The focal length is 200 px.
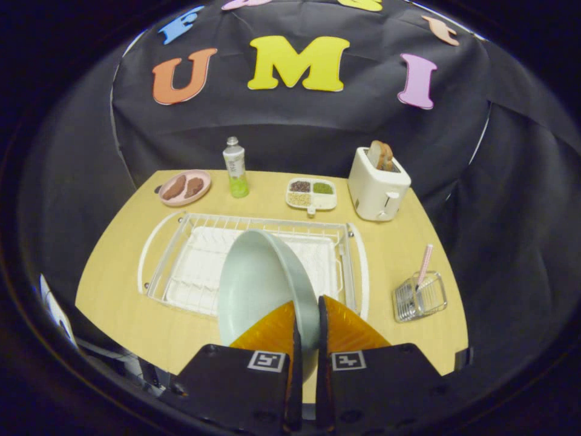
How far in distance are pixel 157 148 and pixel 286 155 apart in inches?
25.32

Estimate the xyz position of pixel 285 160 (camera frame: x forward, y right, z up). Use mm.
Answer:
(783, -23, 273)

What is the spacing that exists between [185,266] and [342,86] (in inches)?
32.08

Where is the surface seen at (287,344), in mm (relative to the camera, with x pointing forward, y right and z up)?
(81, -4, -75)

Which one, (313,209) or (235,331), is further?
(313,209)

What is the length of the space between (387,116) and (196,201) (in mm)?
790

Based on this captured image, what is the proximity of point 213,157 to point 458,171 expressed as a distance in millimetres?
1190

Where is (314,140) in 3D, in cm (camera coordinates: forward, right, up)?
(70.9, 8.7, 34.9)

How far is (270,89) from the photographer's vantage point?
56.1 cm

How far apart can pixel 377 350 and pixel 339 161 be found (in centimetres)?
79.9

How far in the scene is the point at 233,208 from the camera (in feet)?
1.942

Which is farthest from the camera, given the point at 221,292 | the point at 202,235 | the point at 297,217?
the point at 297,217

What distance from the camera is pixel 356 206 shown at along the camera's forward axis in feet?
1.895

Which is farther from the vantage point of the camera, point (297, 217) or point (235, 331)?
point (297, 217)

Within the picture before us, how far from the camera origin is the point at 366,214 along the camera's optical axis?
21.21 inches

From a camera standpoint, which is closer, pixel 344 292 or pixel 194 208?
pixel 344 292

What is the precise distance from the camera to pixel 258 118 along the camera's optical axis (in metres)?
0.651

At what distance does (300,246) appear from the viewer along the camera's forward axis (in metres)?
0.478

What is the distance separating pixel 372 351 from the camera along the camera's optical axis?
0.059m

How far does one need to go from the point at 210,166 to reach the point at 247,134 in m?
0.247

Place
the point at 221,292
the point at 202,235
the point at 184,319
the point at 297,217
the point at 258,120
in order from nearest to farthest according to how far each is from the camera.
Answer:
1. the point at 221,292
2. the point at 184,319
3. the point at 202,235
4. the point at 297,217
5. the point at 258,120

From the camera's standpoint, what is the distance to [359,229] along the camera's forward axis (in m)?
0.540

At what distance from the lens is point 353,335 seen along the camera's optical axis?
0.270ft
